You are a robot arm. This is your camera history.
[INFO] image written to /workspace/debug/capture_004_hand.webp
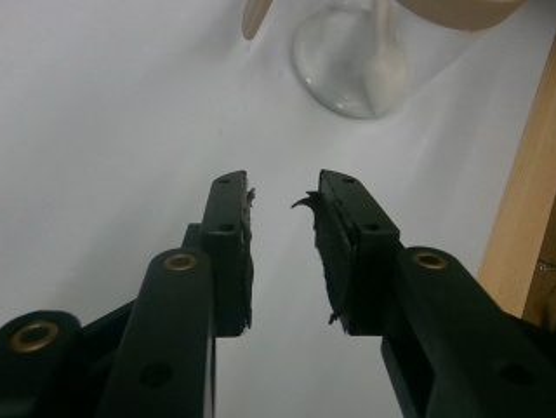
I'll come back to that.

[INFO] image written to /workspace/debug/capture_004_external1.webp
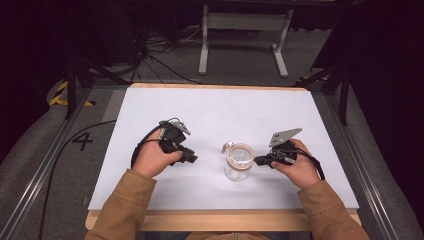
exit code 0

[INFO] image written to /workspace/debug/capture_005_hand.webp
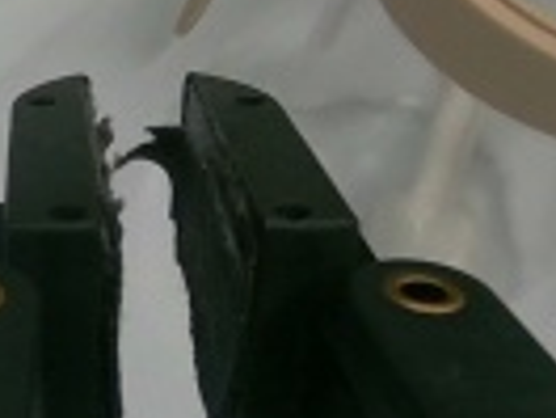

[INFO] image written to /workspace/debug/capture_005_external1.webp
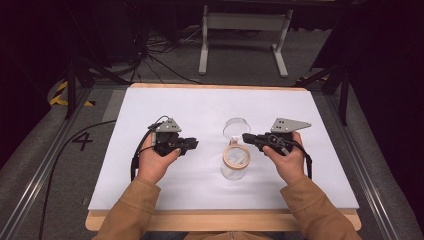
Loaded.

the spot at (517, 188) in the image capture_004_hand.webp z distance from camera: 26 cm
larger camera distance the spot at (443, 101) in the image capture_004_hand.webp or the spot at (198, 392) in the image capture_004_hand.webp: the spot at (443, 101) in the image capture_004_hand.webp
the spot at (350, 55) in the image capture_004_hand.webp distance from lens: 23 cm
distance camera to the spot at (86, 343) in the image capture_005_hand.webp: 8 cm
